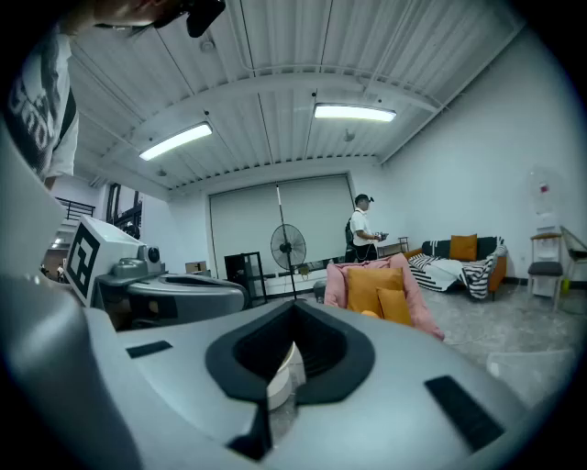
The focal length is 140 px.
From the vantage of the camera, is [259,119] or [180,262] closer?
[259,119]

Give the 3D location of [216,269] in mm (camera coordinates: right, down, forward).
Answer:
(-1800, 877, 2935)

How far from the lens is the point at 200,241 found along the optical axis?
9.113 feet

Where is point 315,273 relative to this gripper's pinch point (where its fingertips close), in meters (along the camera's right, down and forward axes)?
(0.468, 0.828, 2.762)

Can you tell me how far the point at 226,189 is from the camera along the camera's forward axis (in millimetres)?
2984

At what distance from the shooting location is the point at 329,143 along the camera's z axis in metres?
2.43

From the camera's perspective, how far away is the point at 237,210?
3060mm

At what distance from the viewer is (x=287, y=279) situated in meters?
2.79

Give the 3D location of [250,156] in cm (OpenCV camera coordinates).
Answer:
(-85.4, -151.3, 249.0)

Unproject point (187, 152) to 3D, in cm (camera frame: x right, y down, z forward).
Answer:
(-185.1, -138.5, 185.5)

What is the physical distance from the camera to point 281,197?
10.210 feet

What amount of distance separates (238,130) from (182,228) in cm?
253.8

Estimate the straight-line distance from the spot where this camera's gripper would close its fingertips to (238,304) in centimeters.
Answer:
4.3

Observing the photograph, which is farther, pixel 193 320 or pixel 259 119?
pixel 259 119

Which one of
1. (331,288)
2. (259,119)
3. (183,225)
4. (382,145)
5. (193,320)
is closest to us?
(193,320)

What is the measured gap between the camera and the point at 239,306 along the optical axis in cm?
10.9

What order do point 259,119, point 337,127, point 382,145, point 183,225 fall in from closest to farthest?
point 259,119 → point 337,127 → point 382,145 → point 183,225

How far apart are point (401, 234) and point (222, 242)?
13.986ft

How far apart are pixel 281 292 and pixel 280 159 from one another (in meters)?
2.85

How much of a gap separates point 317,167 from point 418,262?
276.8 centimetres

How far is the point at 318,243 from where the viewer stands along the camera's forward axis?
305.0 cm

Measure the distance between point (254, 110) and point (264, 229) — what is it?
2240 mm

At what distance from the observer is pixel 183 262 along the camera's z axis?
2.70 meters

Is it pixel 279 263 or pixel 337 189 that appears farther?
pixel 337 189

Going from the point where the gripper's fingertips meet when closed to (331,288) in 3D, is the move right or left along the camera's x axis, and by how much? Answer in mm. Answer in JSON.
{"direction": "right", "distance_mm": 285}

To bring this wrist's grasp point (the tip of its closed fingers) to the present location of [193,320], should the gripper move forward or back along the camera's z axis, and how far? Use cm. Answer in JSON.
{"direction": "back", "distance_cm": 2.1}

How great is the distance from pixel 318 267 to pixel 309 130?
272.9 cm
